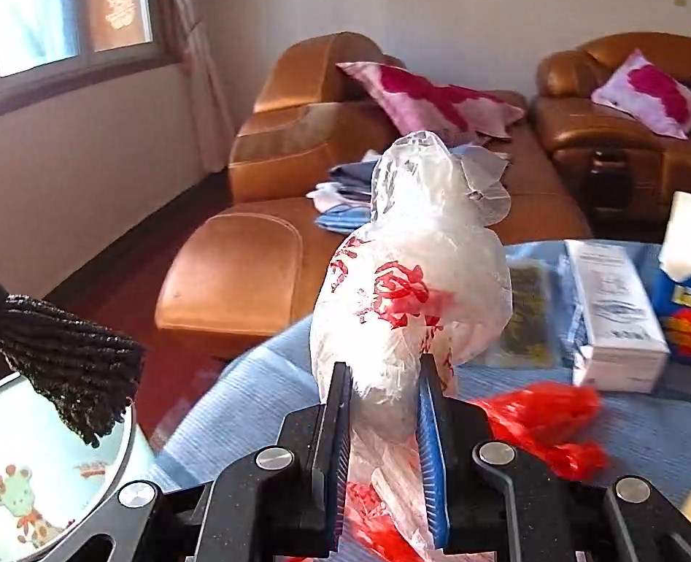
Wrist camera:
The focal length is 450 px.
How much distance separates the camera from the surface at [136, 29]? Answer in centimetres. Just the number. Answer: 214.7
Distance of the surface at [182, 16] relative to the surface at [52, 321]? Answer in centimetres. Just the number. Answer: 263.9
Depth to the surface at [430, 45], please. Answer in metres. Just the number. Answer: 2.282
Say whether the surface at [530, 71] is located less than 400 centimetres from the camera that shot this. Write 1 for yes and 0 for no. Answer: 1
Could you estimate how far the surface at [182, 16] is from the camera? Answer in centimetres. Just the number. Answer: 215.2
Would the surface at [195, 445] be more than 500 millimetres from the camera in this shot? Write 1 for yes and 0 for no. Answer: 0
